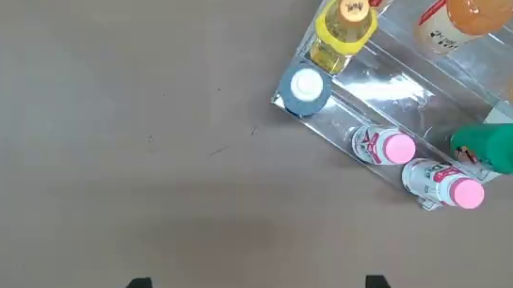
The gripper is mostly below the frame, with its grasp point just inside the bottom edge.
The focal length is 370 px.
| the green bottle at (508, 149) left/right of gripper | right |
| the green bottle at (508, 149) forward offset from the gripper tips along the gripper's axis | 11.1 inches |
